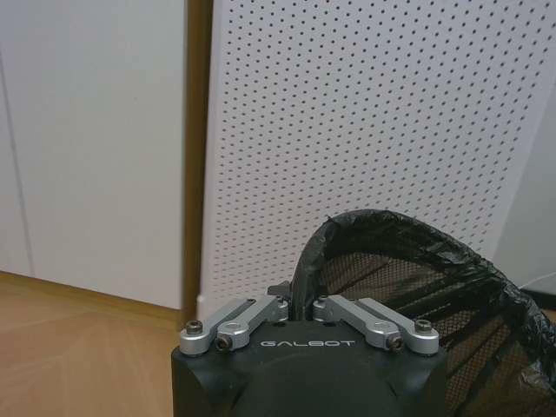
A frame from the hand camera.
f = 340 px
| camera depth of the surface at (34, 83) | 0.68 m |
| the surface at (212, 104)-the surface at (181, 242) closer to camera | the surface at (212, 104) |
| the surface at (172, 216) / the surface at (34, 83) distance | 0.38 m |
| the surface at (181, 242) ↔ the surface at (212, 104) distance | 0.30 m |
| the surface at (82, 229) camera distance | 0.78 m |
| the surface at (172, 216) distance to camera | 0.73 m |
